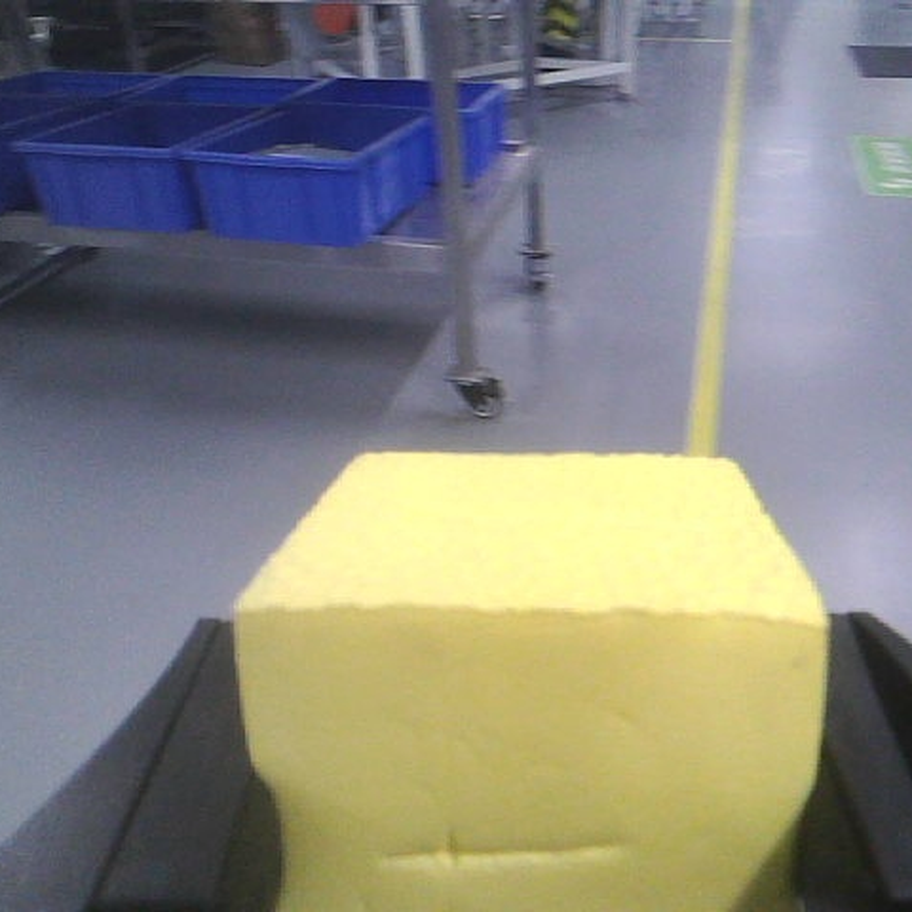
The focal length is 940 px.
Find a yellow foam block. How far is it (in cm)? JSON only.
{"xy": [534, 569], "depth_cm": 8.7}
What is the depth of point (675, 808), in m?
0.09
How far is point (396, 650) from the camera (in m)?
0.08
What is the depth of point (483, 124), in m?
2.18
